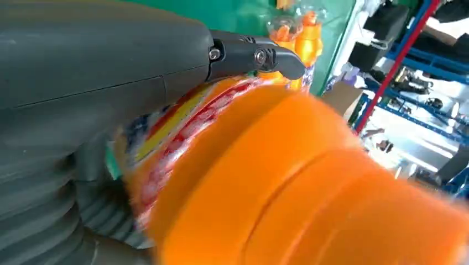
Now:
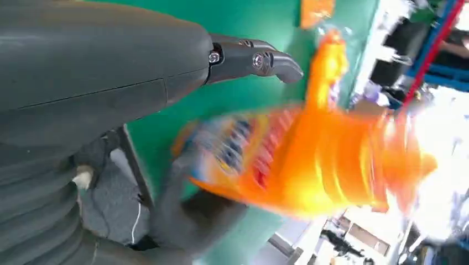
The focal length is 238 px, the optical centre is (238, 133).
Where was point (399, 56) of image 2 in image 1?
[377, 40]
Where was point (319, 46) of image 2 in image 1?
[297, 28]
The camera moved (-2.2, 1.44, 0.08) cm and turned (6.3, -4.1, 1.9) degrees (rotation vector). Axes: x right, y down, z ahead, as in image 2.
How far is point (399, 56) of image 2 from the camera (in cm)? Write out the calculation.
Match in image 1: (377, 40)
Lens distortion: small
Corrected for the turn = (377, 40) rotated by (-6.3, 4.1, -1.9) degrees = (392, 61)
Shift in x = 392 - 399 = -7 px, too small to triangulate
Depth ≈ 85.5 cm
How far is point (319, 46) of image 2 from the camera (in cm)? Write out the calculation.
Match in image 1: (297, 28)
Lens distortion: small
Corrected for the turn = (297, 28) rotated by (-6.3, 4.1, -1.9) degrees = (310, 54)
Shift in x = 310 - 319 = -9 px, too small to triangulate
Depth ≈ 53.3 cm
